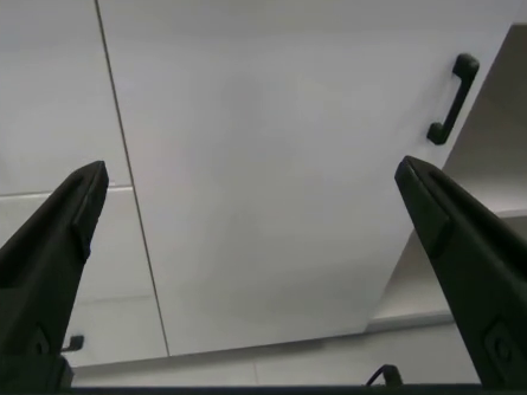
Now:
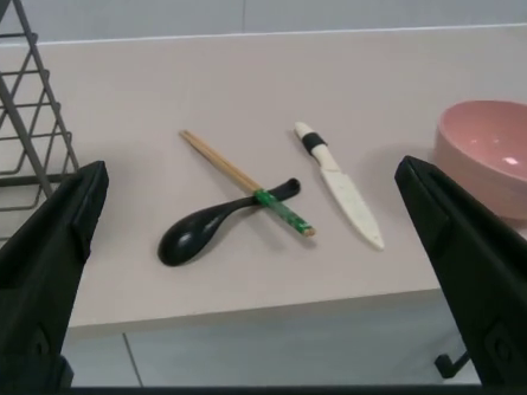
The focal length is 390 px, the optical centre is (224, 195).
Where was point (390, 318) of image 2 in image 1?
[369, 25]
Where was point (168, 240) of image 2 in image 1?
out of view
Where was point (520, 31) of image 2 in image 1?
out of view
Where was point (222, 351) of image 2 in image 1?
[200, 58]
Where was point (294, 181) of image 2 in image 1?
out of view
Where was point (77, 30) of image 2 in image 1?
out of view
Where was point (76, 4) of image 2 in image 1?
out of view
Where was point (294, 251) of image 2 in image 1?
out of view
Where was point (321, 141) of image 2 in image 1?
out of view
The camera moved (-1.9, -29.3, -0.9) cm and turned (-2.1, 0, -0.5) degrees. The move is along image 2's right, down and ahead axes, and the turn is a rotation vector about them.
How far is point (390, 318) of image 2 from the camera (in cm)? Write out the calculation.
Same point in image 1: (369, 25)
Lens distortion: small
Corrected for the turn = (369, 25) rotated by (2.1, 0, 0.5) degrees = (373, 9)
Parallax in y = 9 − 318 = -309 px
Pixels from centre = 9 − 195 = -186 px
Depth = (focal length × move down − pixels from centre × move ahead) / parallax = (390 × (-29.3) − (-186) × (-0.9)) / (-309) = (-11427 − 167.4) / (-309) = -11594.4 / (-309) = 37.5 cm
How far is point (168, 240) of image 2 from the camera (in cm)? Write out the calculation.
Same point in image 1: out of view, so can't triangulate
Estimated depth ≈ 33.8 cm
